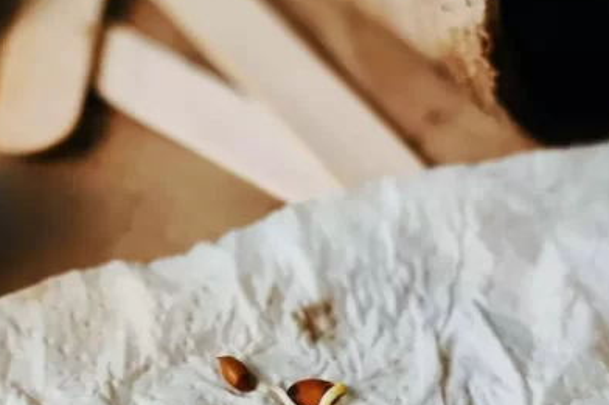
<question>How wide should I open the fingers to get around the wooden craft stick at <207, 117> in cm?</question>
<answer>0.9 cm.</answer>
